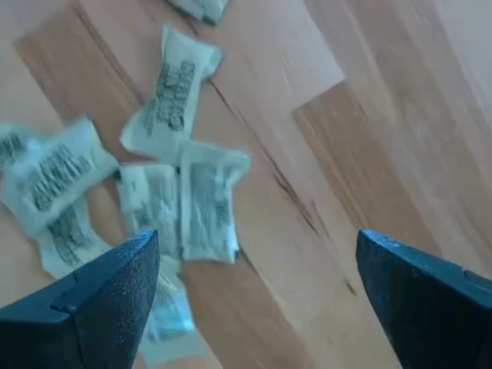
- Estimate how far the cream packet located at <59, 169> sits to the left or right of the gripper tips.
- The left/right gap between the gripper fingers and the cream packet located at <59, 169> measures 94 millimeters left.
- Where does the cream packet located at <59, 169> lie vertically with respect to the gripper's line of approach, according to the wrist camera?
- In the end effector frame, the vertical misalignment between the approach axis and the cream packet located at <59, 169> is 6 millimeters up.
- Estimate the vertical offset, in the tool frame, from the end-effector axis to the white packet located at <158, 128>.
- On the wrist cam picture, the white packet located at <158, 128> is away from where the fingers aim, vertically, by 24 millimeters up.
- Tell me the gap between the fingertips and the pale packet located at <147, 180>.
- The gap between the jaw tips and the pale packet located at <147, 180> is about 83 millimeters.
- Does reaching the white packet located at <158, 128> mean moving the hand left or right?
- Aligning the TCP with the white packet located at <158, 128> requires a shift to the left.
- Quick check: fingertips to the cream packet located at <59, 169>, along the approach axis, how far?
- The approach-axis offset between the TCP and the cream packet located at <59, 169> is 60 millimeters.
